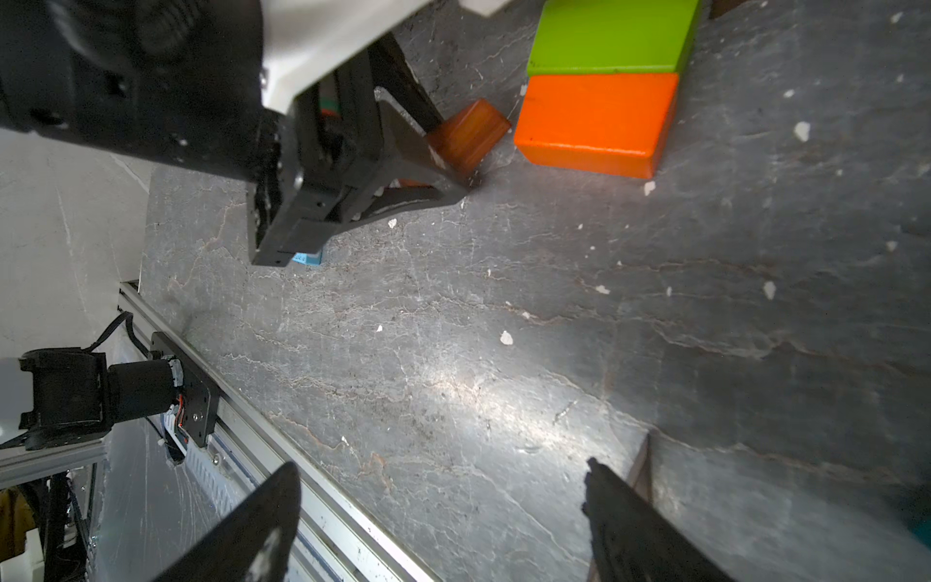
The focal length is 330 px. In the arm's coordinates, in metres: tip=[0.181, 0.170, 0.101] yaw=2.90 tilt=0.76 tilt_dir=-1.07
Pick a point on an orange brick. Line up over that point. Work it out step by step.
Orange brick: pixel (593, 124)
Where the gripper would land: (545, 405)
Offset right in the picture ≈ 0.031 m
Offset up in the picture ≈ 0.119 m
Picture right, in the arm's axes = (cos(yaw), sin(yaw)) = (cos(2.90), sin(2.90)) = (-0.971, 0.239)
Picture up, in the arm's axes = (-sin(yaw), cos(yaw)) = (-0.239, -0.971)
Move = offset right × picture right + offset up × picture up = 0.031 × (-0.971, 0.239) + 0.119 × (-0.239, -0.971) = (-0.059, -0.108) m
New position = tip + move = (0.181, 0.170) + (-0.059, -0.108) = (0.122, 0.062) m
Length of the move = √((-0.059)² + (-0.108)²) = 0.123 m
Lined up to begin with (within 0.02 m)? 0.123 ≥ 0.02, so no
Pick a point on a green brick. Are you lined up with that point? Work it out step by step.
Green brick: pixel (596, 37)
Where the gripper would land: (545, 405)
Offset right in the picture ≈ 0.034 m
Offset up in the picture ≈ 0.152 m
Picture right, in the arm's axes = (cos(yaw), sin(yaw)) = (cos(2.90), sin(2.90)) = (-0.971, 0.239)
Picture up, in the arm's axes = (-sin(yaw), cos(yaw)) = (-0.239, -0.971)
Move = offset right × picture right + offset up × picture up = 0.034 × (-0.971, 0.239) + 0.152 × (-0.239, -0.971) = (-0.069, -0.139) m
New position = tip + move = (0.181, 0.170) + (-0.069, -0.139) = (0.112, 0.031) m
Length of the move = √((-0.069)² + (-0.139)²) = 0.155 m
Lined up (within 0.02 m)? 0.155 ≥ 0.02, so no
